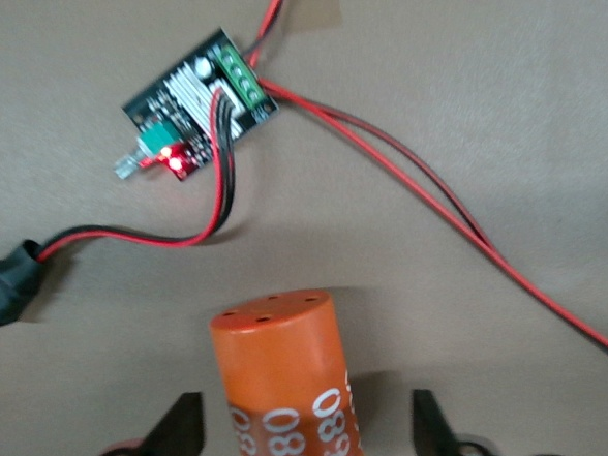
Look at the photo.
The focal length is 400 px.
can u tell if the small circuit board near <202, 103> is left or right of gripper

left

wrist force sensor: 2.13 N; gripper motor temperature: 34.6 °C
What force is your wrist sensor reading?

My wrist force sensor reads 2.13 N.

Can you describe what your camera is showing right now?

I see a small circuit board with a glowing red light and red and black wires on a plain greyish-tan surface, with an orange cylindrical object with white markings near the tips of my dark gripper.

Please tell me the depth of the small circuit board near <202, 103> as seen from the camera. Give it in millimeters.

147 millimetres

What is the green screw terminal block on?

It is on the small circuit board.

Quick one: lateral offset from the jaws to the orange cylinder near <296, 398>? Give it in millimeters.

left 2 millimetres

